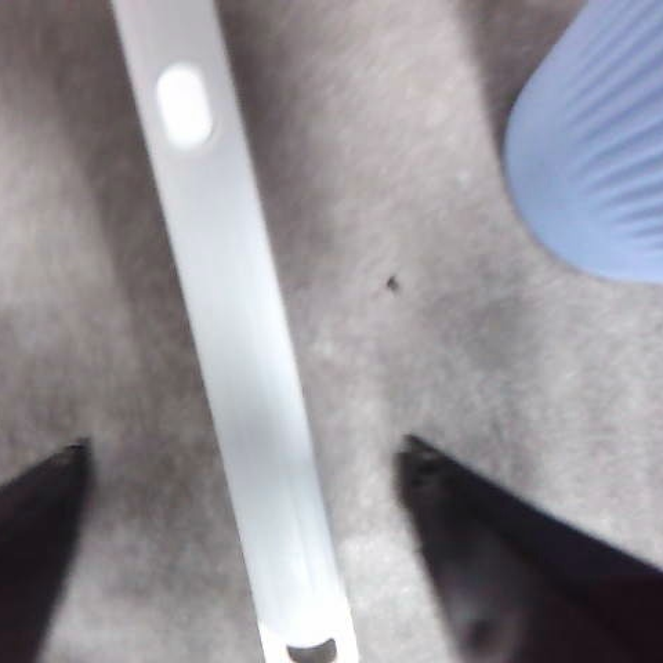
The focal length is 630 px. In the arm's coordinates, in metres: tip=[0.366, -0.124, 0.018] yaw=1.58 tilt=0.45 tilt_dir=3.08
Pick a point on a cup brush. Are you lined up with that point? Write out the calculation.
Cup brush: pixel (223, 319)
Where the gripper would land: (244, 459)
Gap right in the image ≈ -0.005 m
Gap up in the image ≈ 0.028 m
Image right, in the arm's axes = (cos(yaw), sin(yaw)) = (cos(1.58), sin(1.58)) = (-0.009, 1.000)
Image up, in the arm's axes = (-sin(yaw), cos(yaw)) = (-1.000, -0.009)
Move = gap right · image right + gap up · image up = -0.005 · (-0.009, 1.000) + 0.028 · (-1.000, -0.009) = (-0.028, -0.005) m
Goal = tip + move = (0.366, -0.124) + (-0.028, -0.005) = (0.338, -0.129) m
Length of the move = √((-0.028)² + (-0.005)²) = 0.028 m
Lined up (within 0.02 m)? 0.028 ≥ 0.02, so no
